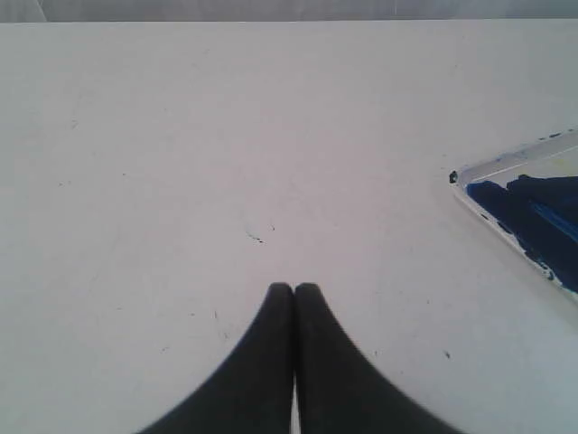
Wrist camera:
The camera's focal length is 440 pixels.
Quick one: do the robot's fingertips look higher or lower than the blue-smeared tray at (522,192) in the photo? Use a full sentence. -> In the photo, the robot's fingertips appear lower than the blue-smeared tray at (522,192).
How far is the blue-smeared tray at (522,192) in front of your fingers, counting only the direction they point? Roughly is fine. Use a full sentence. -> Looking down the gripper's axis, the fingertips are behind the blue-smeared tray at (522,192) by 24 cm.
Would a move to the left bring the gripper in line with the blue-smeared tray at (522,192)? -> No.
